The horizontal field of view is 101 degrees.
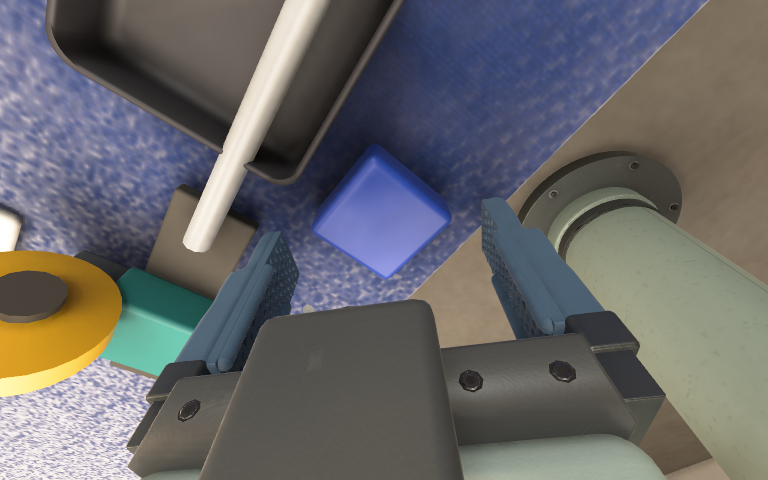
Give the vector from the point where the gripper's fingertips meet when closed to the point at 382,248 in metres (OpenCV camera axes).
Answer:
(-0.001, 0.005, -0.003)

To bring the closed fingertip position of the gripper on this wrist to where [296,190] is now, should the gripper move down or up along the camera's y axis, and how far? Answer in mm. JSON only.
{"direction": "up", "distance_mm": 25}

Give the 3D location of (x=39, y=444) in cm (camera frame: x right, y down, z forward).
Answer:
(-33.1, 19.6, 30.6)

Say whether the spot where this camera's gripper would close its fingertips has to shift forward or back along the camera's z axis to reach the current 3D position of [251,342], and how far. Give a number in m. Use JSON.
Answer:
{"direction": "back", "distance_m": 0.045}

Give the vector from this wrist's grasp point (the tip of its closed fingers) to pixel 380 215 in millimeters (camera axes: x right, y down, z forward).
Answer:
(-2, -11, -13)

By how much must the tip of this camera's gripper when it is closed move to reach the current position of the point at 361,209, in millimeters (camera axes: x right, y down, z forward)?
(-10, -13, -15)

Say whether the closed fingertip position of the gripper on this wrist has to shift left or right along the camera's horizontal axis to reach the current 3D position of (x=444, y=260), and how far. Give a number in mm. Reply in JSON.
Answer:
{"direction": "right", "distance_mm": 36}

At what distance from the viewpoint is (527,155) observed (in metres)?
0.15

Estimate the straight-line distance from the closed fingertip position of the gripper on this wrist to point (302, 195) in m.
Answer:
0.05

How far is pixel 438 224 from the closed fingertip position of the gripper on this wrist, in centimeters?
2.8

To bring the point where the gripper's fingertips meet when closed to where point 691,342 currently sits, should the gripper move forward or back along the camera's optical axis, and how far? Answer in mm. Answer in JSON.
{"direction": "forward", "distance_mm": 407}

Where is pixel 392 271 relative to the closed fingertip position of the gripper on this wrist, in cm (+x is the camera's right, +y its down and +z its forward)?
(0.4, 1.7, 0.5)

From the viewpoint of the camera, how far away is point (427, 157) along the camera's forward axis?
0.503ft

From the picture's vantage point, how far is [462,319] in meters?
1.27

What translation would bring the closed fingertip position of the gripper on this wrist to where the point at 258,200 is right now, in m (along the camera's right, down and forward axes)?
(-0.065, -0.020, 0.007)

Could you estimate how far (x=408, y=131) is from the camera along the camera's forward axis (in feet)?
0.48

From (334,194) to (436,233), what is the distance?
0.05 metres

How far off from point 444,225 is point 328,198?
0.187ft

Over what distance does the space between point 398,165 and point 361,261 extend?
0.05 meters

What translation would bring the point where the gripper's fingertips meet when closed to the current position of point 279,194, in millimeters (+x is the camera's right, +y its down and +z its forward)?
(-54, -23, 5)
